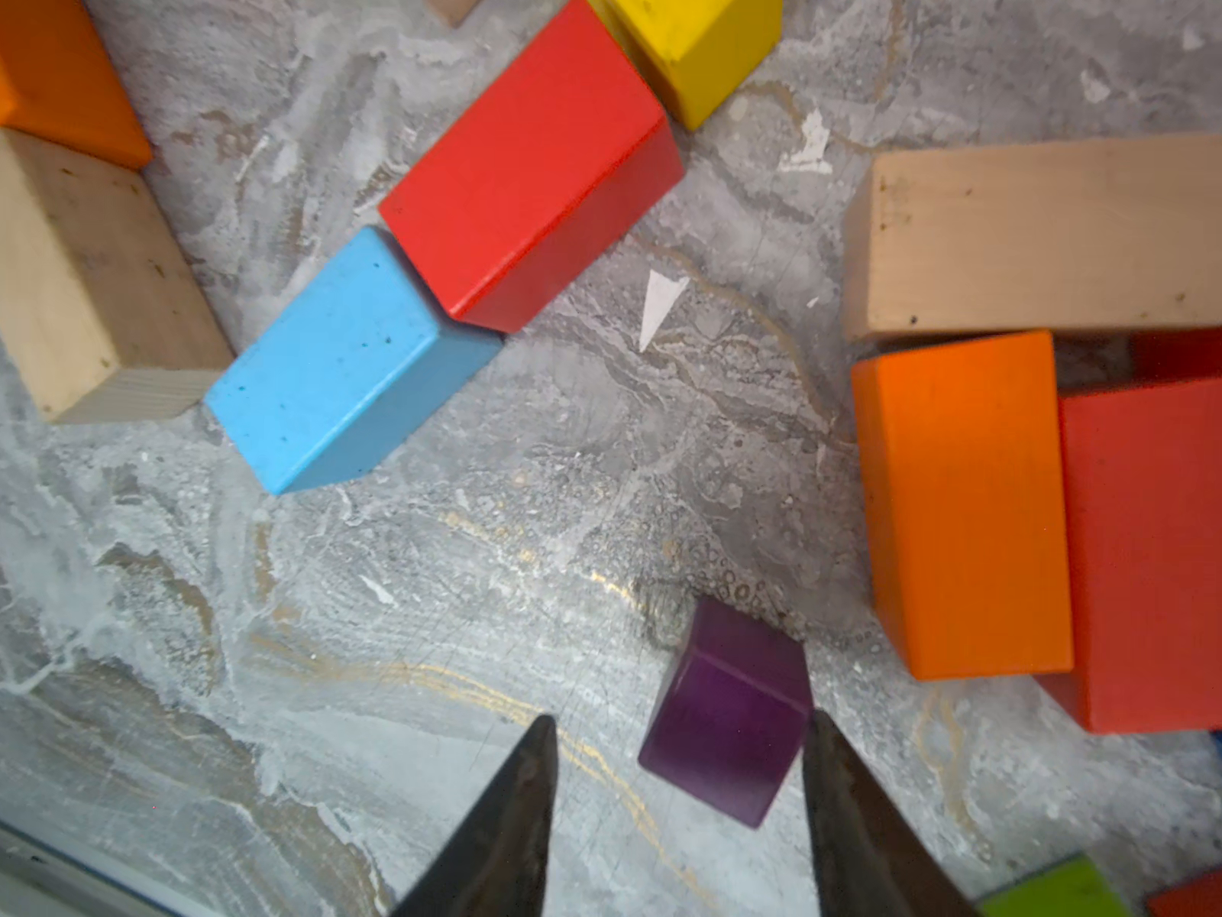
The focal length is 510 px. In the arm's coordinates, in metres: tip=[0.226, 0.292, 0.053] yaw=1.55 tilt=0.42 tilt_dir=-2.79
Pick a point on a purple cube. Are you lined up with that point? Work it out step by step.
Purple cube: at (722, 743)
Going straight down, the gripper lands at: (697, 710)
Gap right in the picture ~ 0.006 m
Gap up in the picture ~ -0.007 m
Picture right, in the arm's axes = (cos(yaw), sin(yaw)) = (cos(1.55), sin(1.55)) = (0.021, 1.000)
Picture up, in the arm's axes = (-sin(yaw), cos(yaw)) = (-1.000, 0.021)
Move = gap right * picture right + gap up * picture up = 0.006 * (0.021, 1.000) + (-0.007) * (-1.000, 0.021) = (0.007, 0.006) m
New position = tip + move = (0.226, 0.292) + (0.007, 0.006) = (0.233, 0.298) m
Length of the move = sqrt(0.007**2 + 0.006**2) = 0.009 m
Lined up (within 0.02 m)? 0.009 < 0.02, so yes
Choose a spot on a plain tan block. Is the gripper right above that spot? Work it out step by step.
Plain tan block: at (1068, 237)
Going straight down, the gripper lands at: (697, 710)
Gap right in the picture ~ 0.065 m
Gap up in the picture ~ 0.086 m
Picture right, in the arm's axes = (cos(yaw), sin(yaw)) = (cos(1.55), sin(1.55)) = (0.021, 1.000)
Picture up, in the arm's axes = (-sin(yaw), cos(yaw)) = (-1.000, 0.021)
Move = gap right * picture right + gap up * picture up = 0.065 * (0.021, 1.000) + 0.086 * (-1.000, 0.021) = (-0.085, 0.067) m
New position = tip + move = (0.226, 0.292) + (-0.085, 0.067) = (0.141, 0.359) m
Length of the move = sqrt((-0.085)**2 + 0.067**2) = 0.108 m
Lined up (within 0.02 m)? 0.108 >= 0.02, so no
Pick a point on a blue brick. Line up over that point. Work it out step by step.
Blue brick: at (350, 371)
Going straight down, the gripper lands at: (697, 710)
Gap right in the picture ~ -0.078 m
Gap up in the picture ~ 0.065 m
Picture right, in the arm's axes = (cos(yaw), sin(yaw)) = (cos(1.55), sin(1.55)) = (0.021, 1.000)
Picture up, in the arm's axes = (-sin(yaw), cos(yaw)) = (-1.000, 0.021)
Move = gap right * picture right + gap up * picture up = -0.078 * (0.021, 1.000) + 0.065 * (-1.000, 0.021) = (-0.067, -0.077) m
New position = tip + move = (0.226, 0.292) + (-0.067, -0.077) = (0.159, 0.215) m
Length of the move = sqrt((-0.067)**2 + (-0.077)**2) = 0.102 m
Lined up before moving (within 0.02 m)? 0.102 >= 0.02, so no
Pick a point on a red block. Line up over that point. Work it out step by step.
Red block: at (554, 163)
Going straight down, the gripper lands at: (697, 710)
Gap right in the picture ~ -0.030 m
Gap up in the picture ~ 0.103 m
Picture right, in the arm's axes = (cos(yaw), sin(yaw)) = (cos(1.55), sin(1.55)) = (0.021, 1.000)
Picture up, in the arm's axes = (-sin(yaw), cos(yaw)) = (-1.000, 0.021)
Move = gap right * picture right + gap up * picture up = -0.030 * (0.021, 1.000) + 0.103 * (-1.000, 0.021) = (-0.104, -0.028) m
New position = tip + move = (0.226, 0.292) + (-0.104, -0.028) = (0.122, 0.264) m
Length of the move = sqrt((-0.104)**2 + (-0.028)**2) = 0.108 m
Lined up before moving (within 0.02 m)? 0.108 >= 0.02, so no
